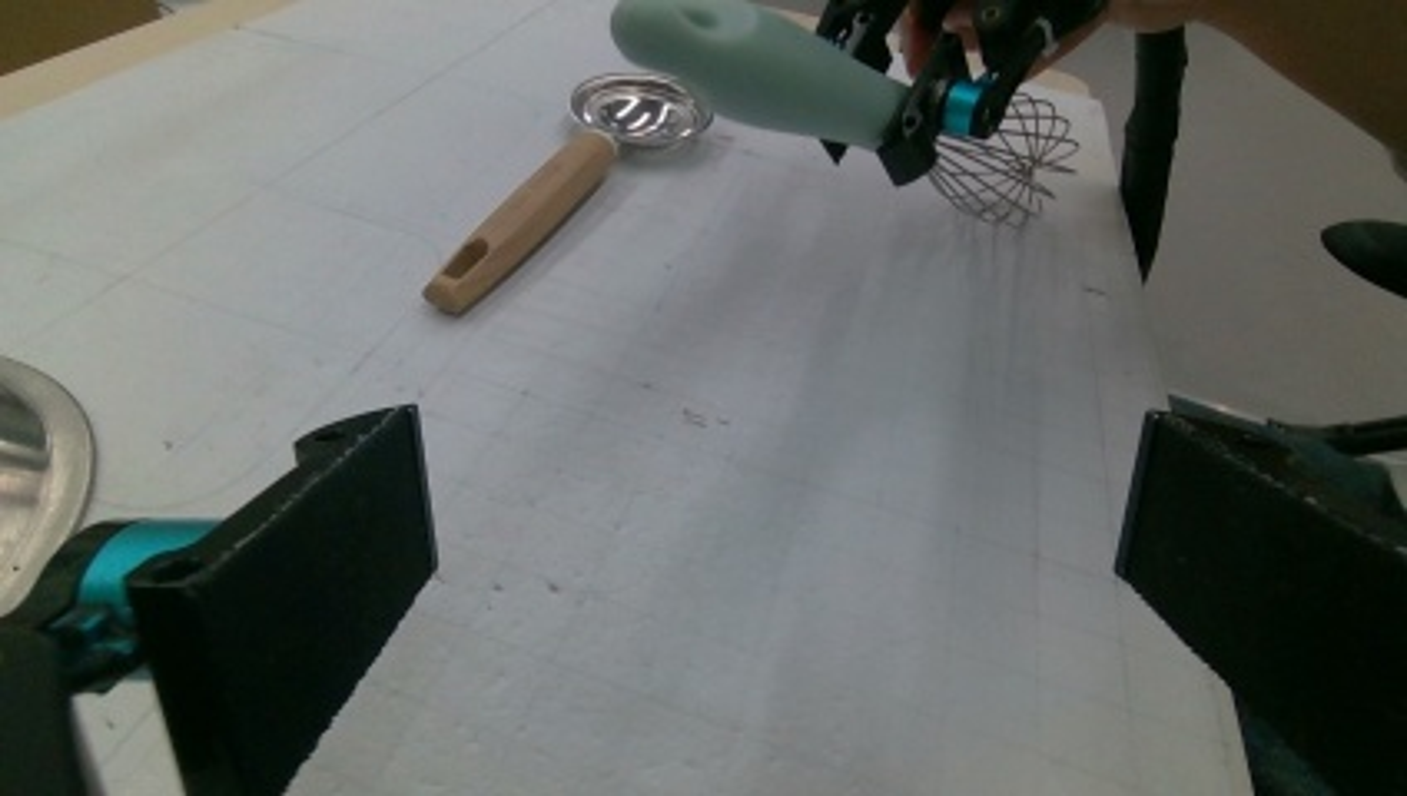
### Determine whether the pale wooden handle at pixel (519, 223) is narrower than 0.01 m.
No.

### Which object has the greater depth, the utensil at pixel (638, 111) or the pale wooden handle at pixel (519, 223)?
The utensil.

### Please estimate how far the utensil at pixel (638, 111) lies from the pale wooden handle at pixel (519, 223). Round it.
Around 12 cm.

